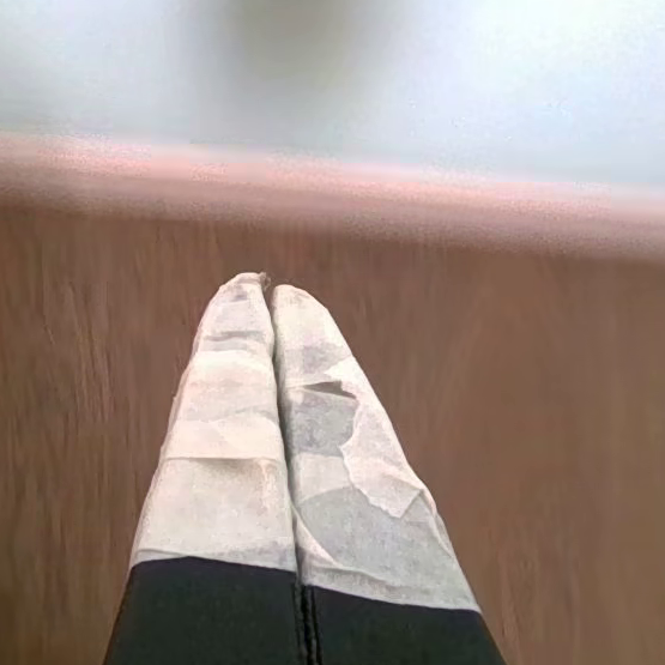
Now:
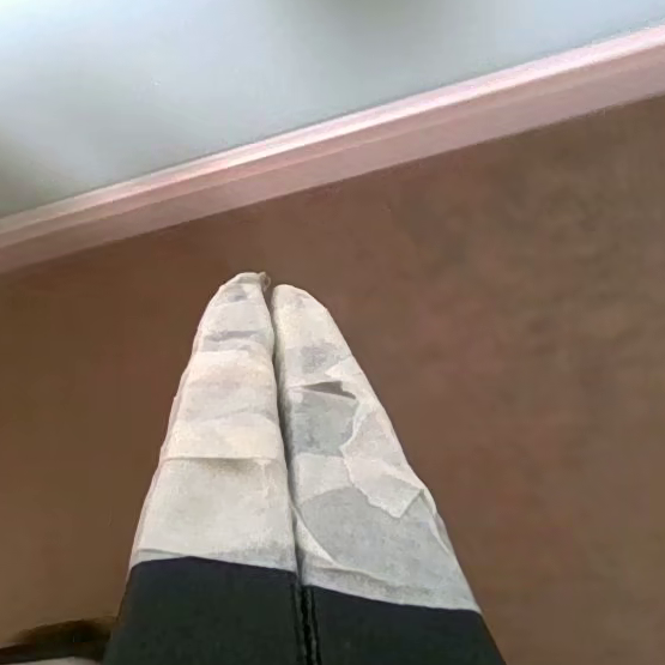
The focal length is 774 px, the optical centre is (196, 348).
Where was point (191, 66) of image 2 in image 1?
[81, 43]
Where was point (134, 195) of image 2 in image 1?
out of view
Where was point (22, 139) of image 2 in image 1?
out of view
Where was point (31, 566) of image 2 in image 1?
out of view
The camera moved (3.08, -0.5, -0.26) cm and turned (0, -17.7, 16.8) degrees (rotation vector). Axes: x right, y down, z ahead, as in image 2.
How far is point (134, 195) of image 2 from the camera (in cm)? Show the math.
In image 1: out of view, so can't triangulate
Depth ≈ 71.4 cm
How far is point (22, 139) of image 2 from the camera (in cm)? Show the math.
In image 1: out of view, so can't triangulate
Depth ≈ 60.9 cm
